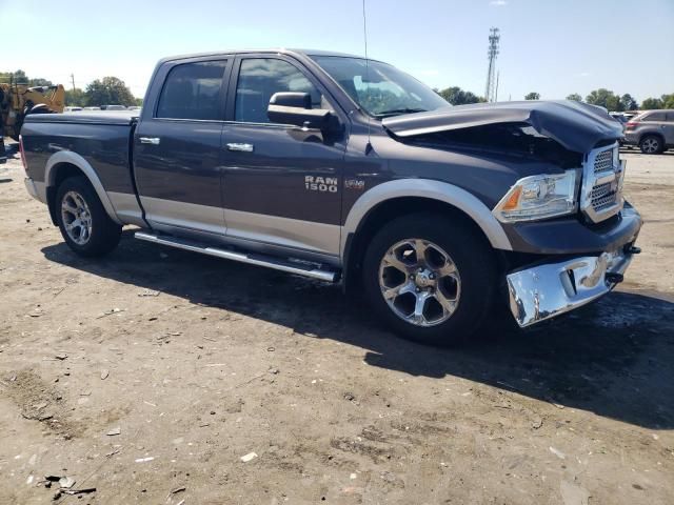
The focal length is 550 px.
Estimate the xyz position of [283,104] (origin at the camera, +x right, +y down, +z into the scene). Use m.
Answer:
(-0.37, -1.03, 3.80)

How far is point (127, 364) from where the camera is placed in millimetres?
3564

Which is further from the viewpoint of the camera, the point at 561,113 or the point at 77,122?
the point at 77,122

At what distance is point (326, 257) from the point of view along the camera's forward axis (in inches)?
161

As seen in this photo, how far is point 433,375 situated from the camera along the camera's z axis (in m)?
3.38

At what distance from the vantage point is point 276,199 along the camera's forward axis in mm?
4191

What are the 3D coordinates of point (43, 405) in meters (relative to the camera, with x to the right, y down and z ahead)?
(-1.65, 0.86, 3.08)

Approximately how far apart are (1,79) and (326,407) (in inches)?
1236

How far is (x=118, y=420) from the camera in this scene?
9.60 feet

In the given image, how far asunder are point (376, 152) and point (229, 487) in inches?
89.0

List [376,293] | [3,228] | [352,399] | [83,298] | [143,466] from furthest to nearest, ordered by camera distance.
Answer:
[3,228]
[83,298]
[376,293]
[352,399]
[143,466]

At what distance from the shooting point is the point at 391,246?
12.2 ft

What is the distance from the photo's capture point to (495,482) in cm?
241

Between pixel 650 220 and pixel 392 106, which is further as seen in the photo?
pixel 650 220

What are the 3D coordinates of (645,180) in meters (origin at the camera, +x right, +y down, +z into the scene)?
(6.63, -1.55, 11.79)

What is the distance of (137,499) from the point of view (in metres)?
2.33

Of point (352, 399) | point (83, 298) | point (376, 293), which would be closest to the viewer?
point (352, 399)

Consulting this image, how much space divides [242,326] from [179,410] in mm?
1205

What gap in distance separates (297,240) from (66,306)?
82.0 inches

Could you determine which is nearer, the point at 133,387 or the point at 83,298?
the point at 133,387

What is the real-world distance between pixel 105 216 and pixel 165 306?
1.65 metres

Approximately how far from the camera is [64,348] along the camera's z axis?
3791mm

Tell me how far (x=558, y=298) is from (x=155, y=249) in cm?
472
